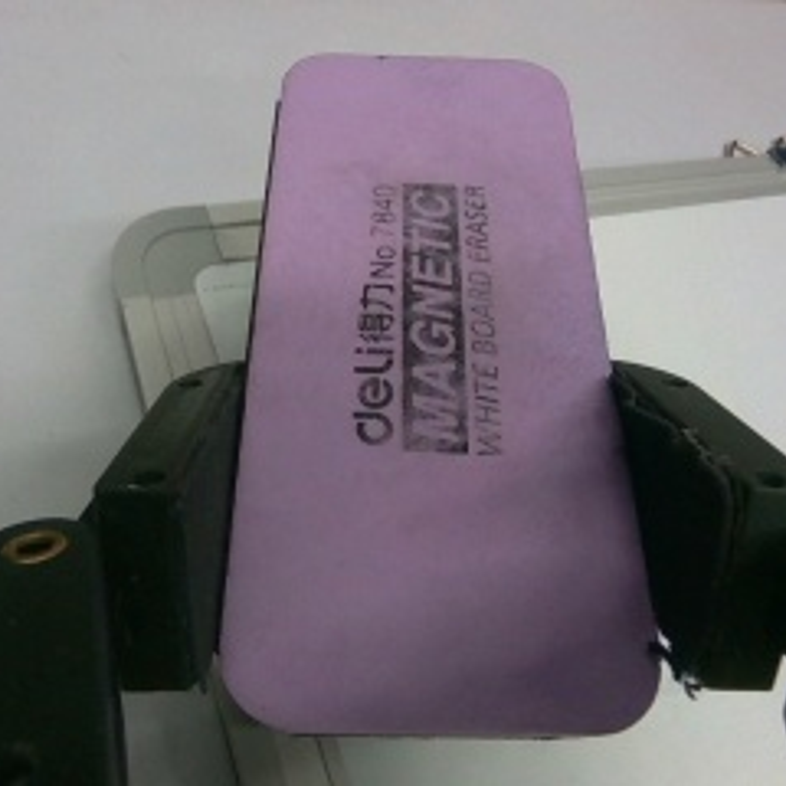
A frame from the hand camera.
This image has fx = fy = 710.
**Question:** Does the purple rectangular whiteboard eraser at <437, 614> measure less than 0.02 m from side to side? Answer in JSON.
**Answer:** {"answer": false}

